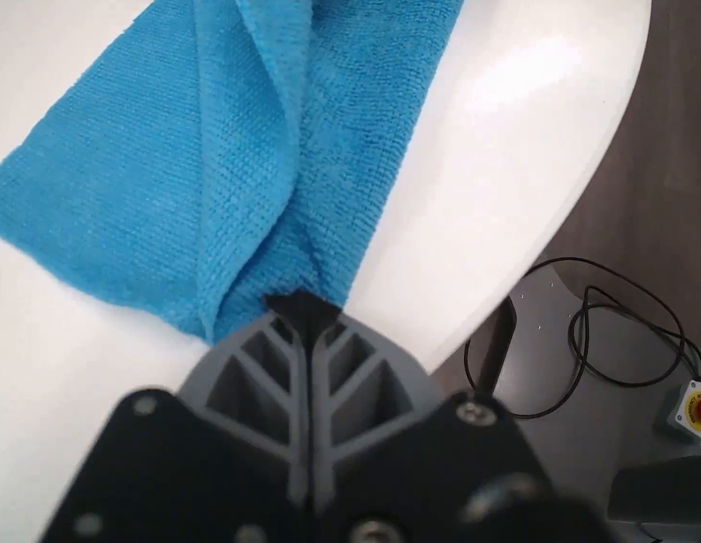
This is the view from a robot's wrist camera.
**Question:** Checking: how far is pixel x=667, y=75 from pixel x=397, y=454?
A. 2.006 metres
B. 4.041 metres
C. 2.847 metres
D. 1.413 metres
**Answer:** D

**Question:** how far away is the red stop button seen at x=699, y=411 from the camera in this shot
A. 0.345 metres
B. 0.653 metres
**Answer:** B

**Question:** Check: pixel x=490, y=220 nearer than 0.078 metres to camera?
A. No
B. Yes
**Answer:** A

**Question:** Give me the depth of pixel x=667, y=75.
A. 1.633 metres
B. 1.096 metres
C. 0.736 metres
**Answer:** B

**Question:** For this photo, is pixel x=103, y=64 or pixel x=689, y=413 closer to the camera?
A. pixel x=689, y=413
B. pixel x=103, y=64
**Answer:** B

